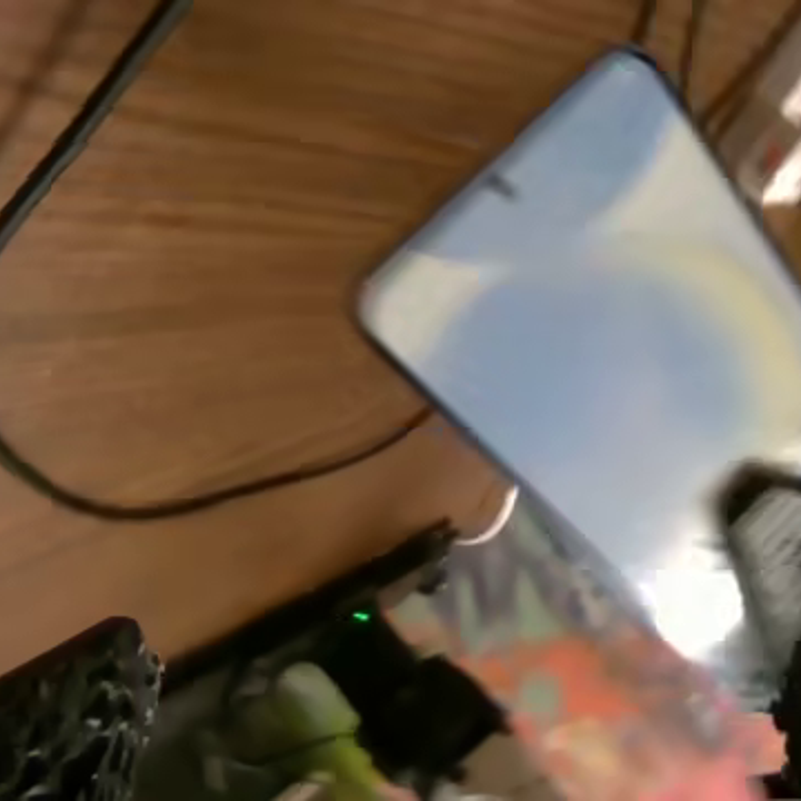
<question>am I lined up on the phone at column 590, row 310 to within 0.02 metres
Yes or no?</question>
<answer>no</answer>
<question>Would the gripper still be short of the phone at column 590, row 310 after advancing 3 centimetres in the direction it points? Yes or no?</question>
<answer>yes</answer>
